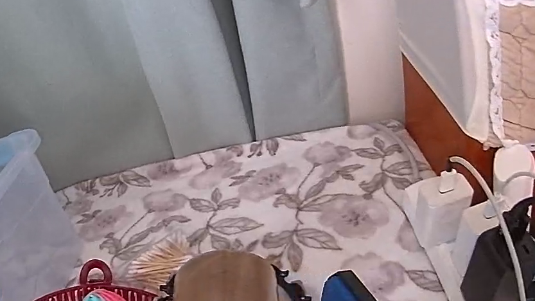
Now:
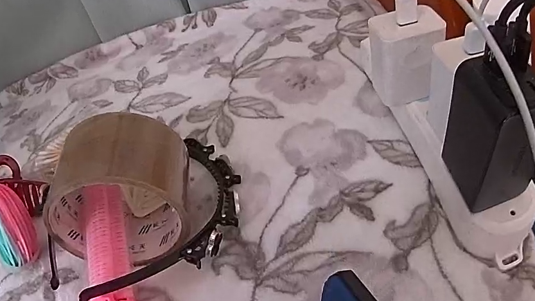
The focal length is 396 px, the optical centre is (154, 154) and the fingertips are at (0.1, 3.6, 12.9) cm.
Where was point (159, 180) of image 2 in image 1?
out of view
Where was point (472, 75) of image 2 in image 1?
[488, 242]
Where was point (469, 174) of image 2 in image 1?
[478, 300]
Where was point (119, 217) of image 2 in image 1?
out of view
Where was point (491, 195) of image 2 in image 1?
out of view
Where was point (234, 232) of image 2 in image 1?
out of view
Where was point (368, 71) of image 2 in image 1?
[408, 214]
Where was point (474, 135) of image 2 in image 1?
[484, 278]
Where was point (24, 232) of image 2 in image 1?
out of view
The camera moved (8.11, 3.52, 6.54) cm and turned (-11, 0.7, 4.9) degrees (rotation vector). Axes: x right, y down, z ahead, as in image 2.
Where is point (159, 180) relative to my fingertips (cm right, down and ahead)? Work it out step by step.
Same point in image 1: out of view, so can't triangulate
Estimated depth ≈ 20.5 cm
Right of the camera = (x - centre x) * depth / focal length = (159 - 154) * 20.5 / 396 = 0.3 cm
Down from the camera = (y - centre y) * depth / focal length = (180 - 154) * 20.5 / 396 = 1.3 cm
Offset = (right, down, depth) - fingertips = (0.3, 1.3, 20.5) - (0.1, 3.6, 12.9) = (0.2, -2.3, 7.6) cm
If I closed now, would that point be between the fingertips? no
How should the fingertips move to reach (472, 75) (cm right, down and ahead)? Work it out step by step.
Same point in image 1: (488, 242)
Lens distortion: too large to triangulate
Estimated depth ≈ 12.0 cm
Right of the camera ≈ 13.0 cm
Down from the camera ≈ -3.2 cm
Offset = (right, down, depth) - fingertips = (13.0, -3.2, 12.0) - (0.1, 3.6, 12.9) = (12.9, -6.8, -0.9) cm
If I closed now, would that point be between the fingertips? no
